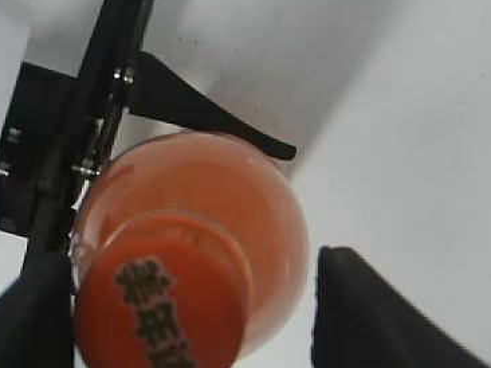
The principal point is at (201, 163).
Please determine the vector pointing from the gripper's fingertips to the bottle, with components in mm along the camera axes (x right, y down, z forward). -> (-1, -12, -11)
